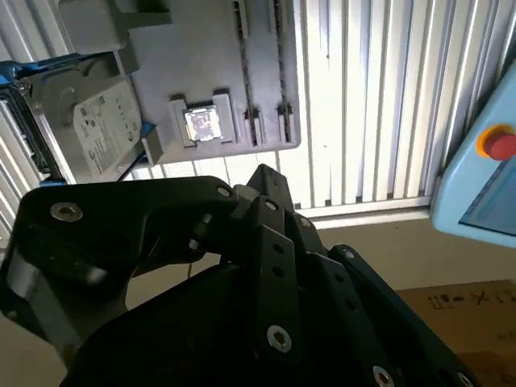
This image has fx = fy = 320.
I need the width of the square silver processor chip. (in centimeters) about 3.5 centimetres
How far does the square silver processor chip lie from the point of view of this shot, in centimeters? about 34.0 centimetres
